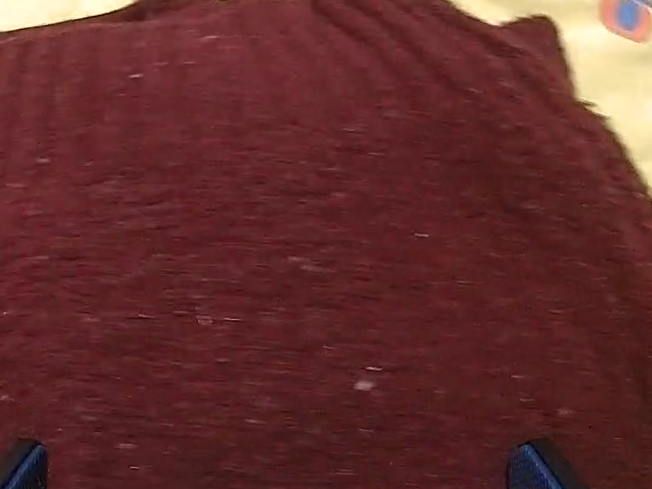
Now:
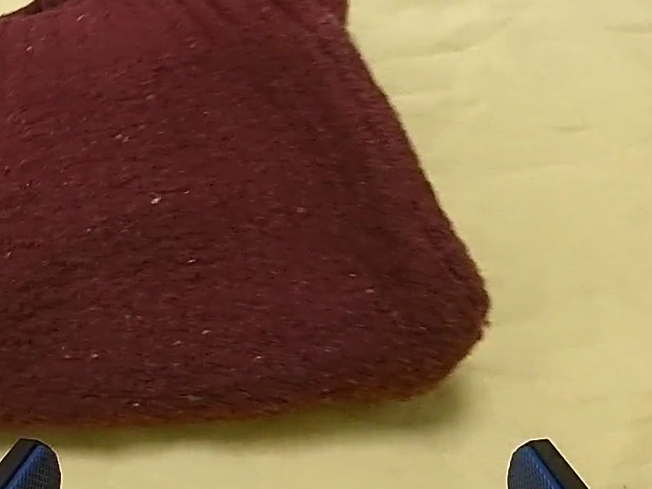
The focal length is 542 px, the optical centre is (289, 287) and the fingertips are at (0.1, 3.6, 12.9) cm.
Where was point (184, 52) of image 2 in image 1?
[380, 123]
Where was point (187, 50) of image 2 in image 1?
[385, 120]
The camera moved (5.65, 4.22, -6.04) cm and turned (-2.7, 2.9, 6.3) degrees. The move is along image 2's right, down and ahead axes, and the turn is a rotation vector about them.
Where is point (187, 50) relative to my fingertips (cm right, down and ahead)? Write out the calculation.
Same point in image 1: (385, 120)
Lens distortion: too large to triangulate
Depth ≈ 20.9 cm
Right of the camera ≈ -4.3 cm
Down from the camera ≈ -10.0 cm
From the fingertips = (right, down, depth) - fingertips = (-4.3, -10.0, 20.9) - (0.1, 3.6, 12.9) = (-4.4, -13.6, 8.0) cm
Would closing now pinch that exact spot? no
